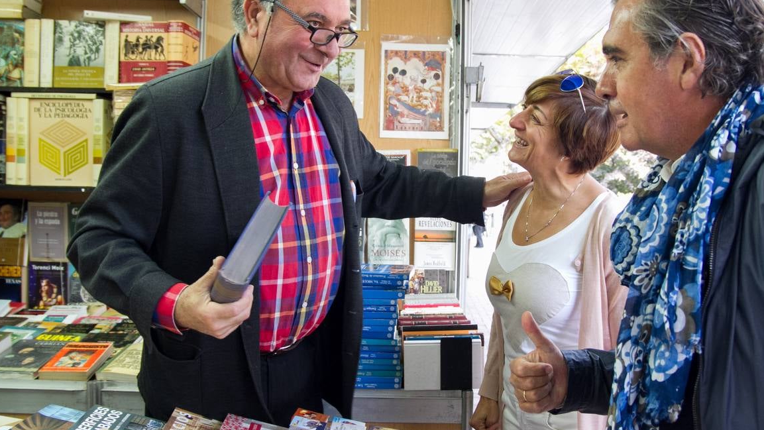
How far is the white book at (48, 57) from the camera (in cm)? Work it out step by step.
Edge pixels: (47, 19), (45, 87)
Physical span ≈ 32.6 cm
Span in the image = sqrt((47 - 45)^2 + (87 - 19)^2) = 68 px
Focal length ≈ 580 px
Distance = focal length * physical span / span in the image = 580 * 32.6 / 68 = 278.1 cm
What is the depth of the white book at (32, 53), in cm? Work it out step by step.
Edge pixels: (32, 19), (30, 87)
Physical span ≈ 32.6 cm
Span in the image = sqrt((32 - 30)^2 + (87 - 19)^2) = 68 px
Distance = focal length * physical span / span in the image = 580 * 32.6 / 68 = 278.1 cm
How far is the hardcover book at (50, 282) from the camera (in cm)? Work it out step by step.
Edge pixels: (45, 261), (45, 309)
Physical span ≈ 24.2 cm
Span in the image = 309 - 261 = 48 px
Distance = focal length * physical span / span in the image = 580 * 24.2 / 48 = 292.4 cm
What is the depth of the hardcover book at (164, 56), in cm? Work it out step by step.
Edge pixels: (119, 52), (200, 52)
Physical span ≈ 38.5 cm
Span in the image = 200 - 119 = 81 px
Distance = focal length * physical span / span in the image = 580 * 38.5 / 81 = 275.7 cm
